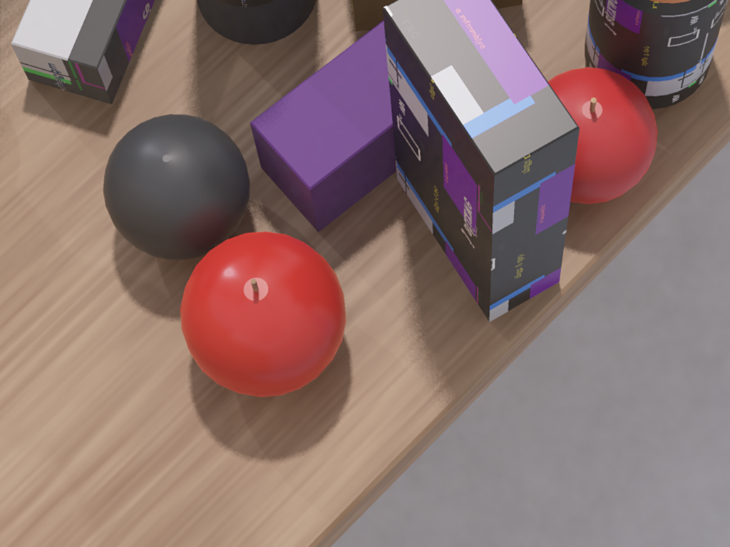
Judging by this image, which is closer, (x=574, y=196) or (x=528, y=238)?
(x=528, y=238)

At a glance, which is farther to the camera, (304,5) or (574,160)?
(304,5)

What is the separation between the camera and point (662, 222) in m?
1.885

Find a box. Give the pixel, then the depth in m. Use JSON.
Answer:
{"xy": [480, 146], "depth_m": 0.751}

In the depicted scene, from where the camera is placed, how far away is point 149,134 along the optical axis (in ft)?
2.902

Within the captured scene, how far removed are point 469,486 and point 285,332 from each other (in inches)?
38.60

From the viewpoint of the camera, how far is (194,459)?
0.898 m

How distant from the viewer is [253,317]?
850 millimetres

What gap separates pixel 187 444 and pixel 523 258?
0.578ft

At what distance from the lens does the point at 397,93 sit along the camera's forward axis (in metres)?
0.834

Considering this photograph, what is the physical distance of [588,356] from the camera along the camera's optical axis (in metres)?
1.844

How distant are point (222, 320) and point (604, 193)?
7.23 inches

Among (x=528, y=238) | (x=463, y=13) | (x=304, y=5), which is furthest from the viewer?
(x=304, y=5)

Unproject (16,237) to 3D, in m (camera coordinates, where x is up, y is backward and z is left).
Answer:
(0.017, -0.939, 0.165)

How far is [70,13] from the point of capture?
93.2 cm

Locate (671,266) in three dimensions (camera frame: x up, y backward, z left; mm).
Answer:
(6, -1870, -288)

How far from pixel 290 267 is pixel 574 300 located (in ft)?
3.380

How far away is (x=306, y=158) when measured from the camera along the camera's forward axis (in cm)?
88.6
